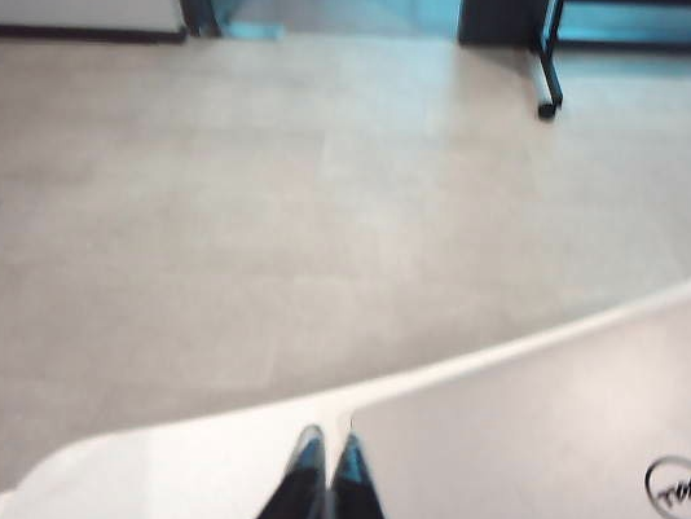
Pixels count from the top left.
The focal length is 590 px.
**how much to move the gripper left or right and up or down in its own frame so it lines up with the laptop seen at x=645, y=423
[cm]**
right: 16.5, then down: 20.4

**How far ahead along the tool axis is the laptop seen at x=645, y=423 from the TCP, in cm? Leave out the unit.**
19.5

